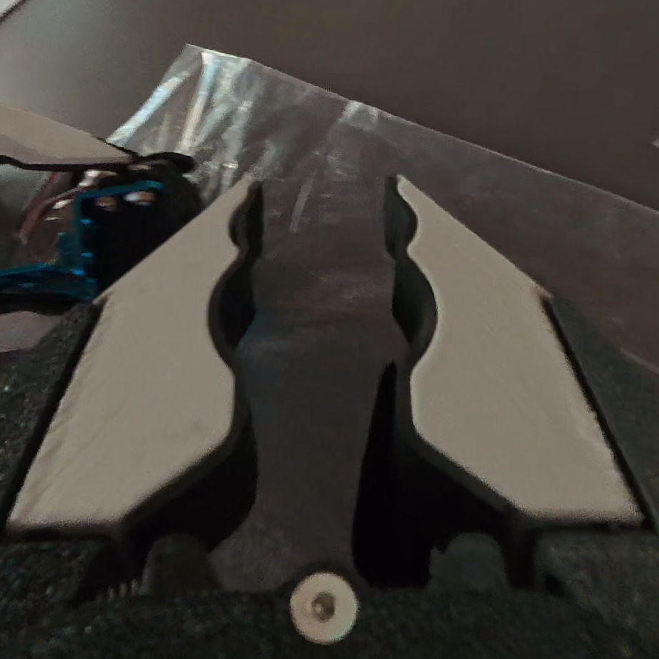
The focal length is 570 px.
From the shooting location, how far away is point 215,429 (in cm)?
7.6

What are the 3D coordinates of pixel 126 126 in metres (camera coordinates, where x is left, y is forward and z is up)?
(0.092, 0.246, 0.094)

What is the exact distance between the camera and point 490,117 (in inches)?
7.23

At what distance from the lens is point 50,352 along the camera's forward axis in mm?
86

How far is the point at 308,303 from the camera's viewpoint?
193mm

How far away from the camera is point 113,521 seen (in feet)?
0.219

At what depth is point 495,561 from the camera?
0.063 meters

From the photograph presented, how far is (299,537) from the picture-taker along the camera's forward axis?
0.580ft

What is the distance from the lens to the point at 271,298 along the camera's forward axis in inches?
7.81

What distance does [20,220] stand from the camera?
25.4cm
